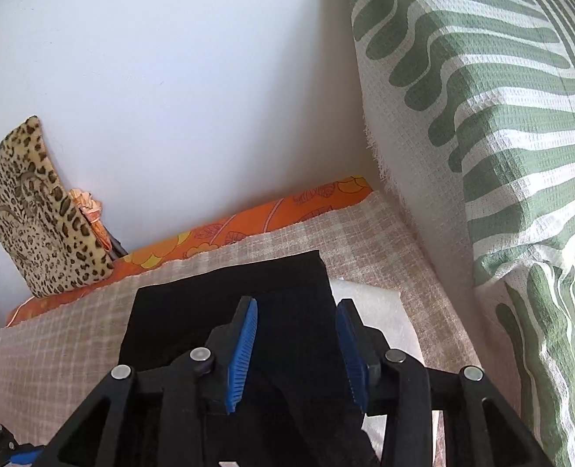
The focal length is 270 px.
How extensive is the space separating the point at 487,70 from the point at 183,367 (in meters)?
0.334

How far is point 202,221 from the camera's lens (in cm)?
52.5

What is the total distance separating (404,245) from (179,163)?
1.265ft

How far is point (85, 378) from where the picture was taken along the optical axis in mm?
284

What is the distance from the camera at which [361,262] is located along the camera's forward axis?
309mm

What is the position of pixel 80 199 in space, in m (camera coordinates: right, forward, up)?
(-0.401, 0.406, 0.066)

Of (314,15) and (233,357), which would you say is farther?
(314,15)

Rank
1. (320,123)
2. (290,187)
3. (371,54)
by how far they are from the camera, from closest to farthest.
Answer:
(371,54)
(320,123)
(290,187)

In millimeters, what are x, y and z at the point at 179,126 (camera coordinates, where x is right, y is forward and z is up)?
(-179, 396, 177)

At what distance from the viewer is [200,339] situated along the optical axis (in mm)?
217

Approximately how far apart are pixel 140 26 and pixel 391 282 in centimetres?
49.5

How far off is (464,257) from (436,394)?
275 millimetres

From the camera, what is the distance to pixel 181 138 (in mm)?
411

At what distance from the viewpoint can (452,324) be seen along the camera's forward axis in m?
0.216

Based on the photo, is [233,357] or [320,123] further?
[320,123]

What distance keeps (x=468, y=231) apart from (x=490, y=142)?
102 mm

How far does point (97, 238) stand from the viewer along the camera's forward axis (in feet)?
1.375

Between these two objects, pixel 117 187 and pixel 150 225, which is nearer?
pixel 117 187

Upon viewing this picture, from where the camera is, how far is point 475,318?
0.836 feet

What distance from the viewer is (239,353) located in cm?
8.2

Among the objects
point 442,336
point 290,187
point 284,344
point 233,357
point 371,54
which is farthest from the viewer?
point 290,187

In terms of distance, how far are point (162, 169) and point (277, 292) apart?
346 millimetres

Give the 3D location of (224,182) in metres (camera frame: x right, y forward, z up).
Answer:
(-0.117, 0.481, 0.094)
